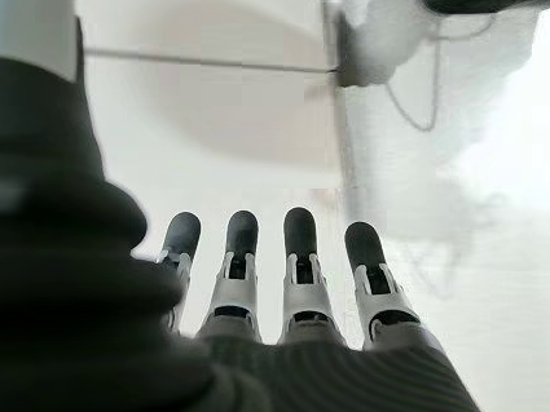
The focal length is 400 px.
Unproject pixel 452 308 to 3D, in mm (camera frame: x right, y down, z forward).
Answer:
(262, 147, 655)

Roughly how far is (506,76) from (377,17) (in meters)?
0.20

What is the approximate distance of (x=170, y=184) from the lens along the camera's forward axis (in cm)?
28.3

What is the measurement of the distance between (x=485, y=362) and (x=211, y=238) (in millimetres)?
521

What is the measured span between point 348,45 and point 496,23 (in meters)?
0.20

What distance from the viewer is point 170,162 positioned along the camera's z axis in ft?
0.93

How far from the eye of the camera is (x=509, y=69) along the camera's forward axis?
0.55 m

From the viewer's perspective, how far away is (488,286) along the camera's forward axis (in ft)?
2.08

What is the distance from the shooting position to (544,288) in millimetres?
610

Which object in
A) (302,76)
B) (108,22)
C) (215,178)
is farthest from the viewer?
(302,76)

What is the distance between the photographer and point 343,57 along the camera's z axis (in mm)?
624

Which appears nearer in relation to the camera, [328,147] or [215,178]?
[215,178]

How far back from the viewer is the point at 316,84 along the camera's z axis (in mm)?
529

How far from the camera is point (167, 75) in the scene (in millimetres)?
279

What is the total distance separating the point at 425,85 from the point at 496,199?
190 mm

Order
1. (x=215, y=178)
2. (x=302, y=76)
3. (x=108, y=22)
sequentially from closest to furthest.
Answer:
(x=108, y=22), (x=215, y=178), (x=302, y=76)

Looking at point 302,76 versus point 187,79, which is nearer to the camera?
point 187,79

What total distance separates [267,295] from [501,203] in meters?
0.39

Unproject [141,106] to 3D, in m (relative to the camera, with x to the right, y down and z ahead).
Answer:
(-0.088, -0.066, 0.258)

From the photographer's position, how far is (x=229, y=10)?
13.65 inches

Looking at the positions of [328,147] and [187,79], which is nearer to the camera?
[187,79]

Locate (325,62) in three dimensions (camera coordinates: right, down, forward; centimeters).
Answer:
(7.3, -20.5, 55.8)

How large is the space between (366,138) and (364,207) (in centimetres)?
11.3
